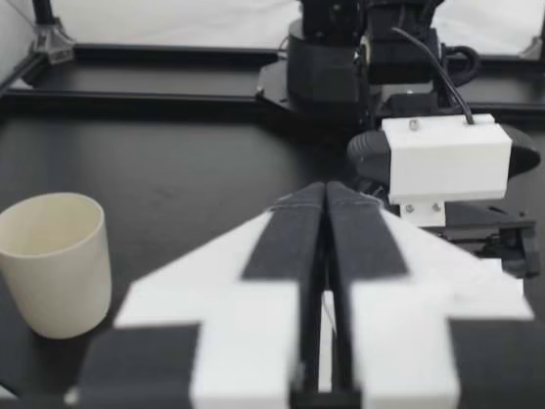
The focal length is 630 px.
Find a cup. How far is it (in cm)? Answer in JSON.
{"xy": [54, 262], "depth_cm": 40.9}
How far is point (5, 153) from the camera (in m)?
0.647
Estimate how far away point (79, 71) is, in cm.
78.9
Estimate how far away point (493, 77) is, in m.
0.833
